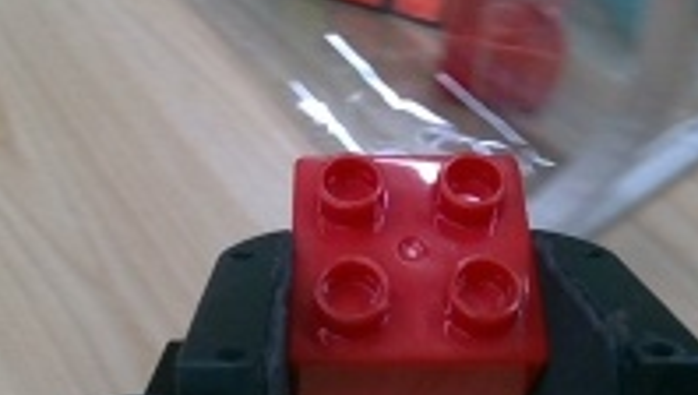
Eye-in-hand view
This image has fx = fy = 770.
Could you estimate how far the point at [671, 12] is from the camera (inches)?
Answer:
5.1
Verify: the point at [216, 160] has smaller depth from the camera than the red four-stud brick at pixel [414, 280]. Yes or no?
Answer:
No
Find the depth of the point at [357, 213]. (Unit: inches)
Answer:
3.8
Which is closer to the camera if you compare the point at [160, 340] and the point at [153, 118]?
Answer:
point at [160, 340]
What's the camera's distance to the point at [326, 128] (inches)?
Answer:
8.3
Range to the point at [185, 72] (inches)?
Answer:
8.7
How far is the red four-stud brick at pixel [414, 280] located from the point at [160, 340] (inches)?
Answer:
3.7
